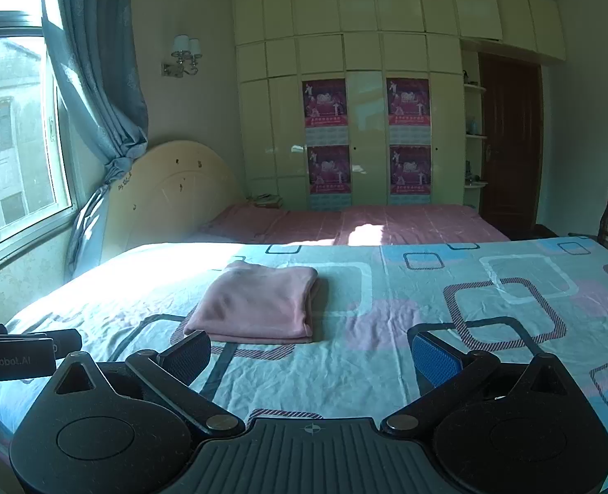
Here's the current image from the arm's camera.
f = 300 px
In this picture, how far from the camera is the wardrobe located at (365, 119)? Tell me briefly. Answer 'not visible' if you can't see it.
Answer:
About 8.3 ft from the camera.
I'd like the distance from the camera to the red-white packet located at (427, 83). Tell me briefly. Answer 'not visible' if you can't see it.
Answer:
not visible
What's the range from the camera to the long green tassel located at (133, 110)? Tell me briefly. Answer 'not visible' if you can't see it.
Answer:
not visible
